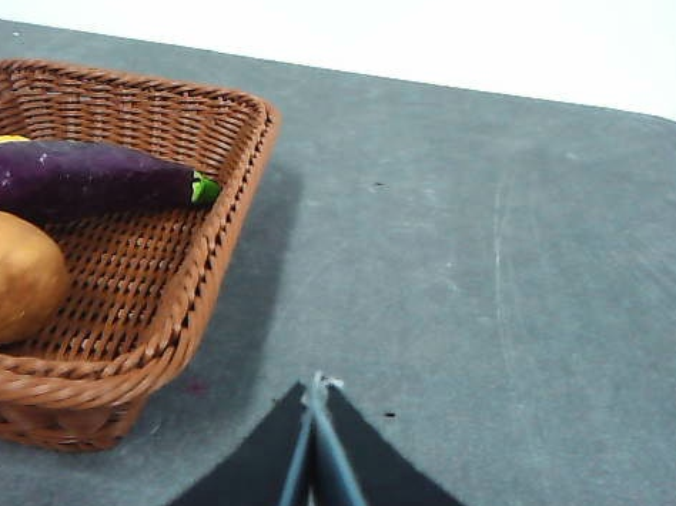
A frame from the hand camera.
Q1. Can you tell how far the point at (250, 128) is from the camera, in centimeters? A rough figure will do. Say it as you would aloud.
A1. thirty-nine centimetres

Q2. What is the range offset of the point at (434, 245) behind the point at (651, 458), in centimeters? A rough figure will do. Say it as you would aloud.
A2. thirteen centimetres

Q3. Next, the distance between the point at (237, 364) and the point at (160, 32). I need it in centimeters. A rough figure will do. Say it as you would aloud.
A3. fifty-one centimetres

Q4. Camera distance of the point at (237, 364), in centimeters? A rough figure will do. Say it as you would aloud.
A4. thirty centimetres

